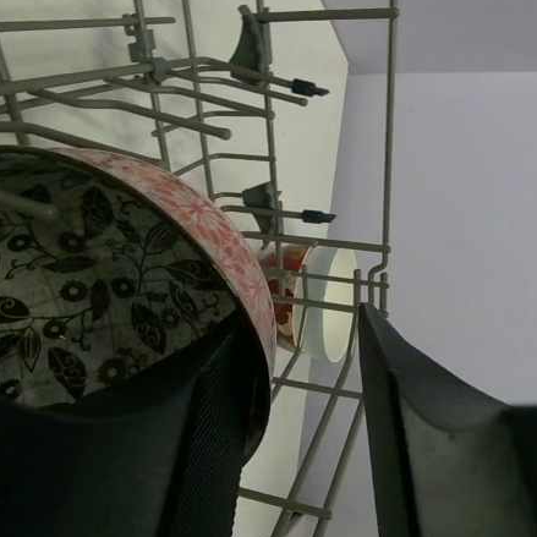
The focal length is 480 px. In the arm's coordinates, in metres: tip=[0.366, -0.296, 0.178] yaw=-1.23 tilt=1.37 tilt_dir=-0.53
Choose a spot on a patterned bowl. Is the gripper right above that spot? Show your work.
Patterned bowl: pixel (56, 310)
Spot straight below the gripper: (177, 296)
Error right in the picture ≈ -0.003 m
Error up in the picture ≈ -0.008 m
Picture right, in the arm's axes = (cos(yaw), sin(yaw)) = (cos(-1.23), sin(-1.23)) = (0.334, -0.942)
Picture up, in the arm's axes = (-sin(yaw), cos(yaw)) = (0.942, 0.334)
Move = error right · picture right + error up · picture up = -0.003 · (0.334, -0.942) + (-0.008) · (0.942, 0.334) = (-0.009, 0.000) m
Goal = tip + move = (0.366, -0.296) + (-0.009, 0.000) = (0.357, -0.296) m
Distance to move = √((-0.009)² + 0.000²) = 0.009 m
Lined up (within 0.02 m)? 0.009 < 0.02, so yes
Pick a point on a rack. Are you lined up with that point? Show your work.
Rack: pixel (149, 75)
Spot straight below the gripper: (177, 296)
Error right in the picture ≈ 0.097 m (as if seen from straight overhead; perspective puts the point's pixel left of the landing spot)
Error up in the picture ≈ 0.089 m
Picture right, in the arm's axes = (cos(yaw), sin(yaw)) = (cos(-1.23), sin(-1.23)) = (0.334, -0.942)
Picture up, in the arm's axes = (-sin(yaw), cos(yaw)) = (0.942, 0.334)
Move = error right · picture right + error up · picture up = 0.097 · (0.334, -0.942) + 0.089 · (0.942, 0.334) = (0.116, -0.062) m
Goal = tip + move = (0.366, -0.296) + (0.116, -0.062) = (0.482, -0.358) m
Distance to move = √(0.116² + (-0.062)²) = 0.132 m
Lined up (within 0.02 m)? 0.132 ≥ 0.02, so no
